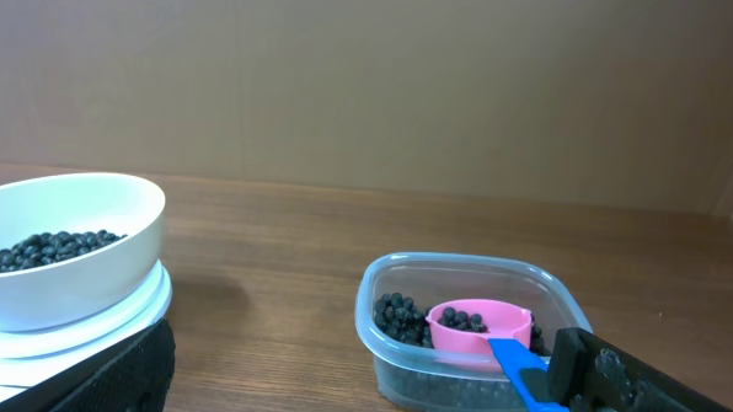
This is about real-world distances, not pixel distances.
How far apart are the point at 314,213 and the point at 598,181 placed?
438mm

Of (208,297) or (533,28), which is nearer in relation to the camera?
(208,297)

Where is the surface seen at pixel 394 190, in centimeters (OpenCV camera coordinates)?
(4.4, -2.6, 63.8)

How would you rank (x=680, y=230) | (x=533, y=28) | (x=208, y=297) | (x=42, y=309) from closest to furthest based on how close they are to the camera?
(x=42, y=309)
(x=208, y=297)
(x=533, y=28)
(x=680, y=230)

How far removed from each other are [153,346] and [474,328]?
27.6 cm

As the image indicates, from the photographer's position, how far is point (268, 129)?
60.7 cm

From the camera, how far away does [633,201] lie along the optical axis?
2.040 feet

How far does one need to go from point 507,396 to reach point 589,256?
0.999 ft

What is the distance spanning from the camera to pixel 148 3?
537 mm

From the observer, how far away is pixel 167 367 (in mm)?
93

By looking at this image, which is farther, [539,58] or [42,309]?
[539,58]

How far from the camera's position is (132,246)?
292mm

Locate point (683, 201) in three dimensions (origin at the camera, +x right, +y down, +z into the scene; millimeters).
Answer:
(497, -8, 616)

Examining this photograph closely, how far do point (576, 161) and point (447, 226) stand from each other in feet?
0.780

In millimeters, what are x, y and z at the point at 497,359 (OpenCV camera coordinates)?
(76, 89, 232)

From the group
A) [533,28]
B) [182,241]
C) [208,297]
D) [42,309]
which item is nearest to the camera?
[42,309]

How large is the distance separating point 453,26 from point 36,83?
2.043ft

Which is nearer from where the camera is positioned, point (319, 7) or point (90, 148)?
point (319, 7)

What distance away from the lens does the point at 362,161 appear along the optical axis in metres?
0.621

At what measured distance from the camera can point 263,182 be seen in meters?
0.637

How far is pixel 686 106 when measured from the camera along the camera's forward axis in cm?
55.3

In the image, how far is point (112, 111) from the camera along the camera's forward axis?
609 mm

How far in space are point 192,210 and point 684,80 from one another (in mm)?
699
